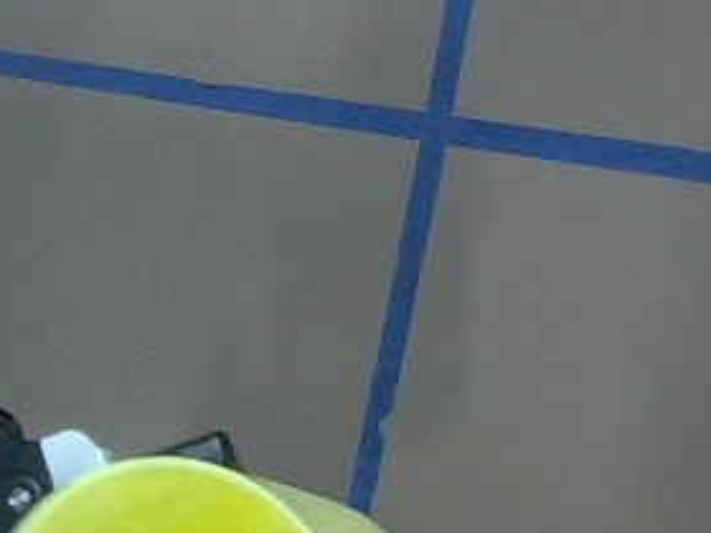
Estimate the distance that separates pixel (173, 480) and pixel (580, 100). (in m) Approximately 0.221 m.
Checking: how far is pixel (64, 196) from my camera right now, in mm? It's roughly 474 mm from the lens.
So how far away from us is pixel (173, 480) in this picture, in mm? It's about 211 mm away.
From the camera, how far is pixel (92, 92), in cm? 47.2 cm or so.
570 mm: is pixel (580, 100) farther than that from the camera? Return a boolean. false
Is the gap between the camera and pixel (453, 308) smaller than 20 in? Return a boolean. true
